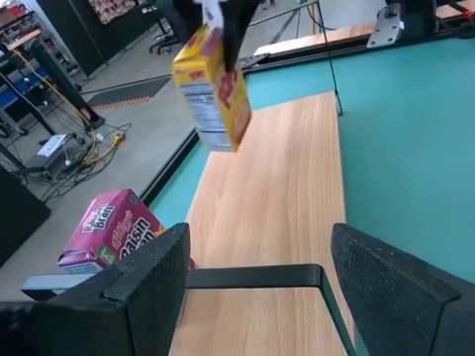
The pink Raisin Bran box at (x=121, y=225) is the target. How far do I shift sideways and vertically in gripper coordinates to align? 10.1 centimetres to the left and 6.7 centimetres down
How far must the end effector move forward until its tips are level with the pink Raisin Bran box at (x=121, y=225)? about 13.5 centimetres
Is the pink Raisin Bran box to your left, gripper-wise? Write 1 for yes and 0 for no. 1
